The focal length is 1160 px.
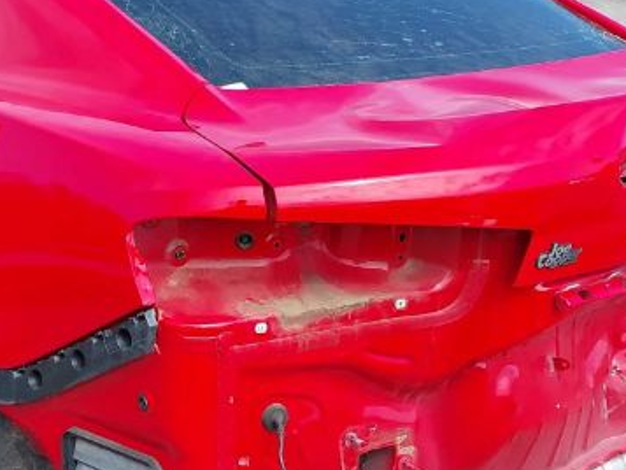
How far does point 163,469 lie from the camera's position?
79.8 inches

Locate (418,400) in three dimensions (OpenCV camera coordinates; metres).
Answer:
(0.20, 0.32, 2.27)

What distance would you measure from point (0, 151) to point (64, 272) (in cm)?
33

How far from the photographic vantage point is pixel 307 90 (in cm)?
243

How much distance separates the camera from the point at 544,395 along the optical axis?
96.0 inches

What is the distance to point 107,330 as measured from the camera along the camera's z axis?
6.58 ft

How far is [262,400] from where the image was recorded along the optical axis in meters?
2.02

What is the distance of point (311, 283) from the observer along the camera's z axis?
2081mm

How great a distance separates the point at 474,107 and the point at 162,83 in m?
0.62

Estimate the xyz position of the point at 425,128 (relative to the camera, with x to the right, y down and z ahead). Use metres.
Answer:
(0.20, -0.19, 2.13)

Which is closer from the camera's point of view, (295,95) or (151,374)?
(151,374)

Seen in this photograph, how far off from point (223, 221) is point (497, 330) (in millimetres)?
598

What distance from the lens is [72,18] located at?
256 cm

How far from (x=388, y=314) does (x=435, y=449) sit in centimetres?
36

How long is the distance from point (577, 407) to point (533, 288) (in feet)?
1.39

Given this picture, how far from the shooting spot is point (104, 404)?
2077 mm

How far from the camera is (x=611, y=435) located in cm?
267

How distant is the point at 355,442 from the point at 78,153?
0.74 m

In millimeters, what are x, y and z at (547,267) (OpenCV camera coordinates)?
(434, 60, 2196)
